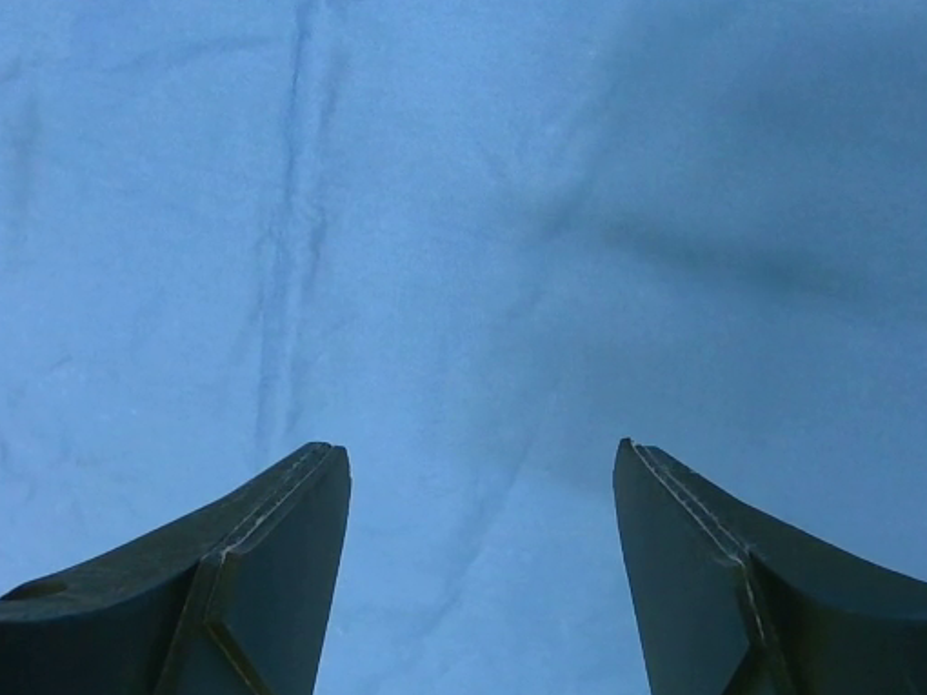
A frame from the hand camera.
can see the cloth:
1
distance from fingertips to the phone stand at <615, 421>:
not in frame
